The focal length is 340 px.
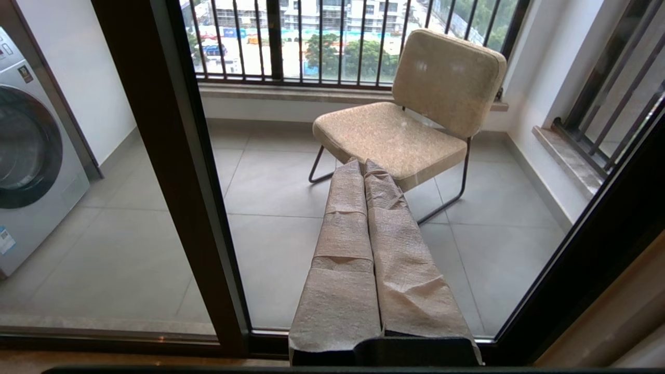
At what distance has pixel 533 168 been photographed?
1.95m

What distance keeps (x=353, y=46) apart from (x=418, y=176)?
3.668 ft

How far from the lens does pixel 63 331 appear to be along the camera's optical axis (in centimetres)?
120.2

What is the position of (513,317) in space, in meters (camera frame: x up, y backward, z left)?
(-0.369, -1.038, -0.534)

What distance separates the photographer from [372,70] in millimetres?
2186

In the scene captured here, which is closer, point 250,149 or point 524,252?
point 524,252

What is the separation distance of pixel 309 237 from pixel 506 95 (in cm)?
153.7

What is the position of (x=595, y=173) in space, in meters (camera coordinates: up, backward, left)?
(0.107, -1.571, -1.190)

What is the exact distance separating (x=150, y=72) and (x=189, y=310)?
107.0 cm

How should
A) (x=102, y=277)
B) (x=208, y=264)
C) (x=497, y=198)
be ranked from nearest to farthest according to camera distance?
(x=208, y=264) → (x=102, y=277) → (x=497, y=198)

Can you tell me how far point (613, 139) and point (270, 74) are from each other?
191.0cm

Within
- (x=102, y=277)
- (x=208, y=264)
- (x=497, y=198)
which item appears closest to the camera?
(x=208, y=264)

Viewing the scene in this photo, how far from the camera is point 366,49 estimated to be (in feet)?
6.86

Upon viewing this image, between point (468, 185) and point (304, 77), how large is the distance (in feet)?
4.06

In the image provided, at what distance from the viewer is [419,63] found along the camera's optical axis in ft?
5.54

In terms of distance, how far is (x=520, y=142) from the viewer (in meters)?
2.09

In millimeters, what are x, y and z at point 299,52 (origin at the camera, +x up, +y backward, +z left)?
(898, -2116, 238)

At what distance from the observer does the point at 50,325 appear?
1253 millimetres

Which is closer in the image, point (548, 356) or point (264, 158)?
point (548, 356)

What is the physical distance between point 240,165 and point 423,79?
112.1 cm

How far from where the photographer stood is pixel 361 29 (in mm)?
2008

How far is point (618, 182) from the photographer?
65.4cm

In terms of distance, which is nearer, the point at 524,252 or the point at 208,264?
the point at 208,264
